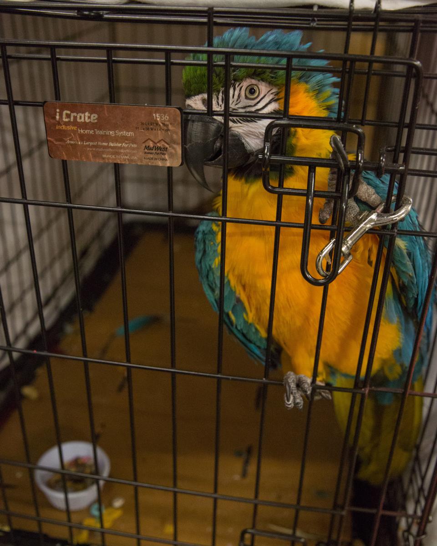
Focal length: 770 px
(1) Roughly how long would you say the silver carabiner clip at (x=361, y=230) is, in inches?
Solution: 3.4 in
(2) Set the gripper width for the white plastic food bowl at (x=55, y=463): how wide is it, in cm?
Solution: 8.2 cm
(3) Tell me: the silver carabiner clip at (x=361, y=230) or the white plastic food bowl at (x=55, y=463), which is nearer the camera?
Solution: the silver carabiner clip
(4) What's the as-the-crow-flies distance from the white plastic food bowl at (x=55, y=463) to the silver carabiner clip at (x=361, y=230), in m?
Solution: 0.509 m
